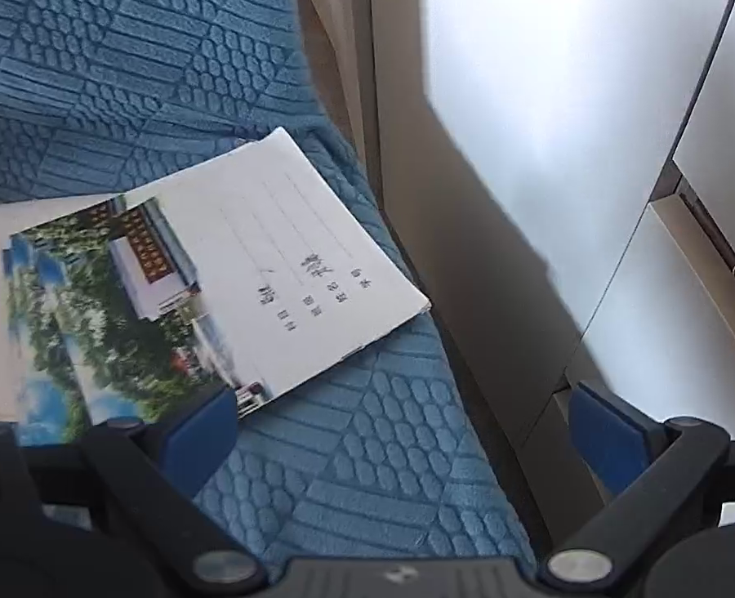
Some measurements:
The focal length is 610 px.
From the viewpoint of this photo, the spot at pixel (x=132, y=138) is 35.8 cm away.
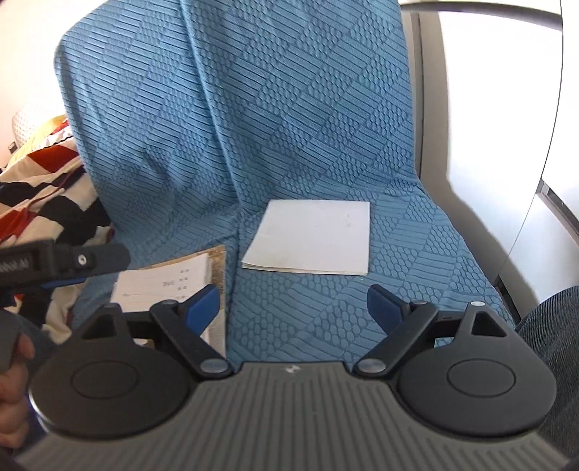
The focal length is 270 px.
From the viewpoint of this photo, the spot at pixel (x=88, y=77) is 34.4 cm away.
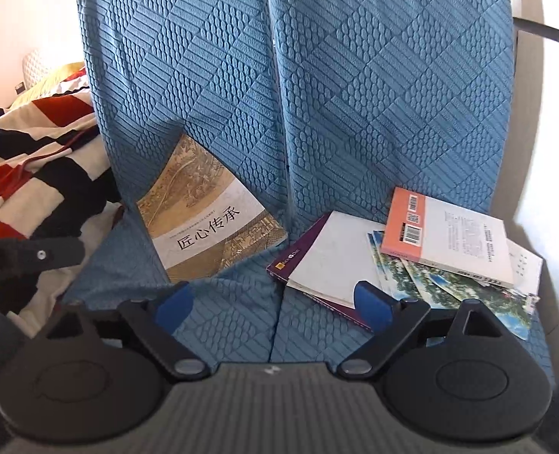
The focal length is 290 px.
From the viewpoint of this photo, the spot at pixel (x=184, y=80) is 37.2 cm away.
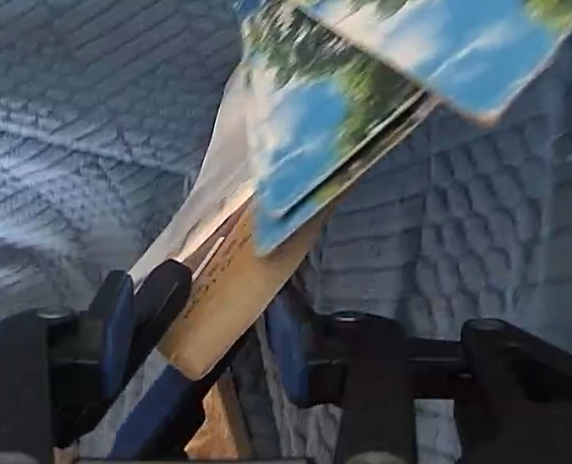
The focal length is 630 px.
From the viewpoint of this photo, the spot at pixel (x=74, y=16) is 29.8 cm away.
